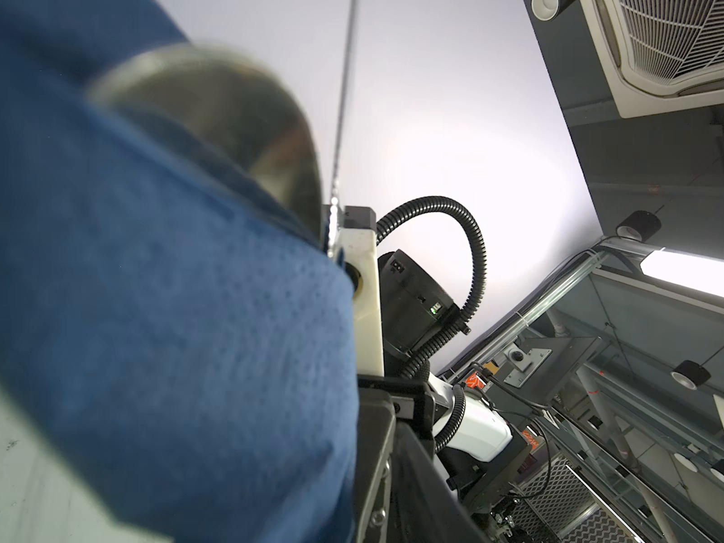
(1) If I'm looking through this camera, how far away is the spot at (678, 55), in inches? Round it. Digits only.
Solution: 57
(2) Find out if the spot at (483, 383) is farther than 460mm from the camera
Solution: Yes.
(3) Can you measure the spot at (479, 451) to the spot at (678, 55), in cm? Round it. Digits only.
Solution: 196
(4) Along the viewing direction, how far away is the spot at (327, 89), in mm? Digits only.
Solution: 530
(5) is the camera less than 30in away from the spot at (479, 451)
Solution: Yes.
